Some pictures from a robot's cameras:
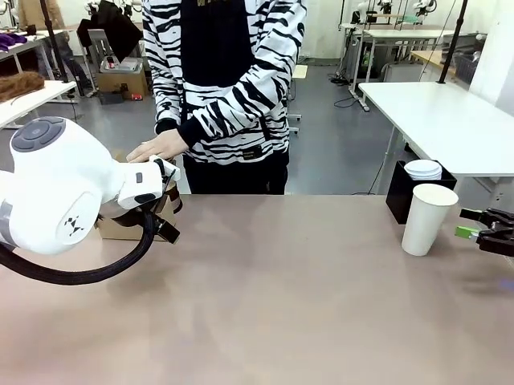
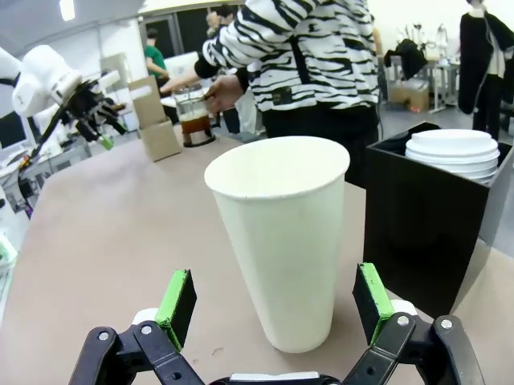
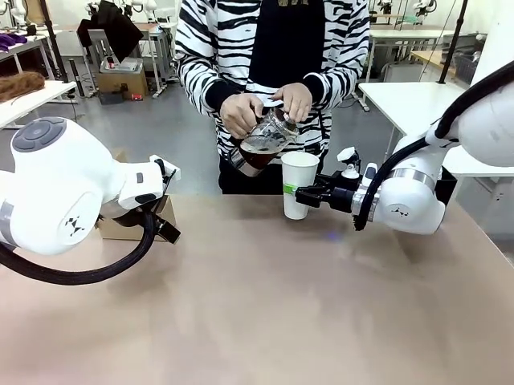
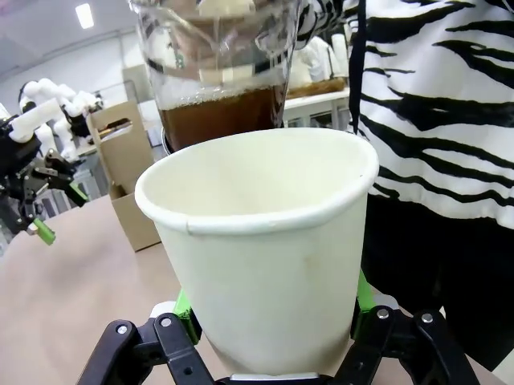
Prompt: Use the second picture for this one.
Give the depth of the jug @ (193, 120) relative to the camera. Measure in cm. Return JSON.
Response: {"answer_cm": 78.3}

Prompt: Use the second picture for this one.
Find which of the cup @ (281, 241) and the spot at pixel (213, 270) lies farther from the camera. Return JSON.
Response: {"answer": "spot at pixel (213, 270)"}

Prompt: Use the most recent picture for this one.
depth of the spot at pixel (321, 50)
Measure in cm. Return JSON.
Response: {"answer_cm": 375.7}

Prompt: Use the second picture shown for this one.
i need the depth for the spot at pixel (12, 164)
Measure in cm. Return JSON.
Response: {"answer_cm": 186.7}

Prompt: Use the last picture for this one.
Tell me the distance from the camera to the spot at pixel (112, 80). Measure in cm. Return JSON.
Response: {"answer_cm": 523.9}

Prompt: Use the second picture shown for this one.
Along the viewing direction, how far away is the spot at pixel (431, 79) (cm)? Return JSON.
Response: {"answer_cm": 401.3}

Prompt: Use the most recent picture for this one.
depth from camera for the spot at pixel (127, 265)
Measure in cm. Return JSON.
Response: {"answer_cm": 40.7}

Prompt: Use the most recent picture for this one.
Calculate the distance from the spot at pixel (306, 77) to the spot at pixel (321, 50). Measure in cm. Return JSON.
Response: {"answer_cm": 101.3}

